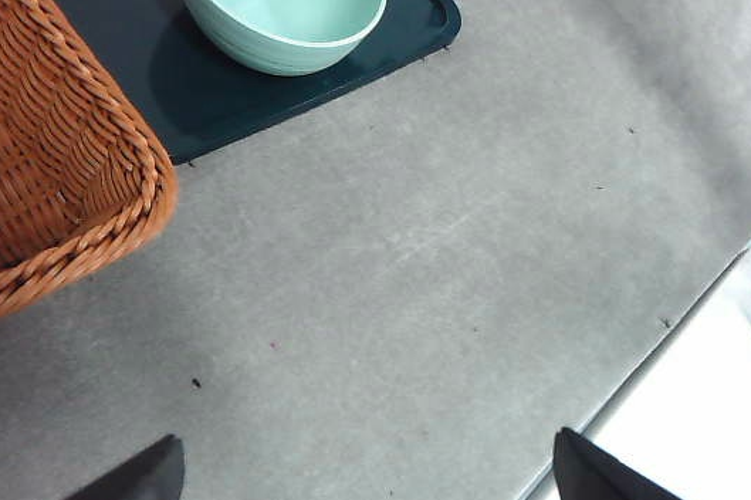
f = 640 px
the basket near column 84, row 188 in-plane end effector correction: 13.4 centimeters left; 1.2 centimeters up.
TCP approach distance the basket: 19.5 centimeters.
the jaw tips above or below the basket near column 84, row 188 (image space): Below.
